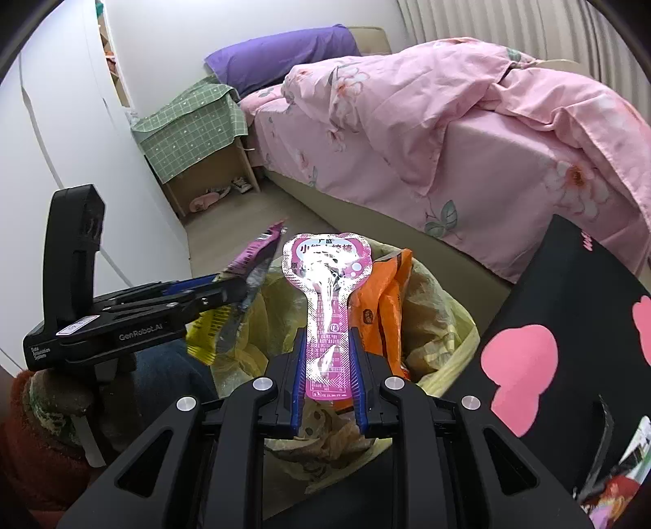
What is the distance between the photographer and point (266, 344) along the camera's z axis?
265mm

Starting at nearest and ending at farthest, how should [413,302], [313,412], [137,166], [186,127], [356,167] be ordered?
[313,412] < [413,302] < [356,167] < [137,166] < [186,127]

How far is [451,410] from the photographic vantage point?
0.067 m

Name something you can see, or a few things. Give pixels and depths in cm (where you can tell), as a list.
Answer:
- crinkled orange plastic packet (387, 309): 18.8 cm
- rumpled pink flowered quilt (427, 114): 32.1 cm
- purple pillow (281, 56)

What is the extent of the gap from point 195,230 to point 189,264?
401mm

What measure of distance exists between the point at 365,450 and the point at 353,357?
9.3 cm

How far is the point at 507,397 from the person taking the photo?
11.0 centimetres

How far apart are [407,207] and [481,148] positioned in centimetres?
25.3

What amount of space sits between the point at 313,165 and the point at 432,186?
1.820 feet

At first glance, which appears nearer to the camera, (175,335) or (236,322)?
(175,335)

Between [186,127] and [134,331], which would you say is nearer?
[134,331]

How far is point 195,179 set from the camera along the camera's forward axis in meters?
1.544

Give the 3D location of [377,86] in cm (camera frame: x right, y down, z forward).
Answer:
(8.7, -31.6, 33.2)

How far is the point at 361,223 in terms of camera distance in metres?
0.811

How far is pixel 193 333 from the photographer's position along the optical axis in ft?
0.562

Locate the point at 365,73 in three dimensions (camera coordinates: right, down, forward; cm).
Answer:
(7.1, -35.6, 34.1)

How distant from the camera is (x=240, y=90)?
125.5 centimetres

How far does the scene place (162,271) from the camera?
29.86 inches
